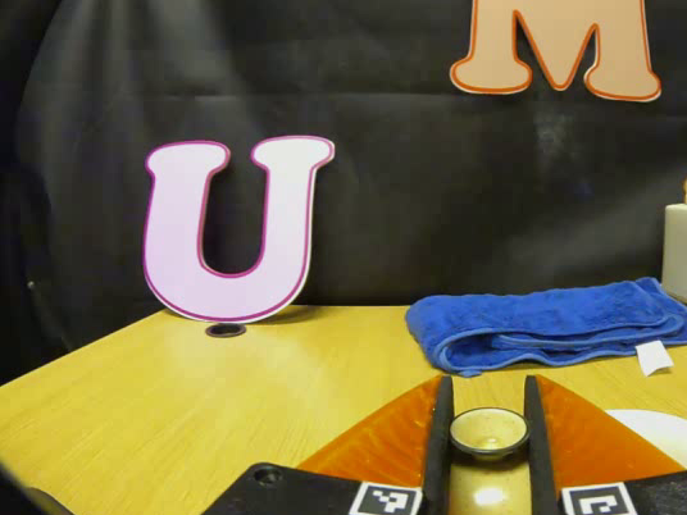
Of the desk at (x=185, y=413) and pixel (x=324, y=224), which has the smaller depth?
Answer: the desk at (x=185, y=413)
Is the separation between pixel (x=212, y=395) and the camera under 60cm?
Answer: yes
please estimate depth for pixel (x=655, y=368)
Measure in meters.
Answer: 0.34m
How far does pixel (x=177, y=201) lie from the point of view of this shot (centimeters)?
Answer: 68cm
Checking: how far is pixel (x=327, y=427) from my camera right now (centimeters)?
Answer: 34cm
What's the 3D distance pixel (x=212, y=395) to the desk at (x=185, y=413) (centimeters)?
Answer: 5cm
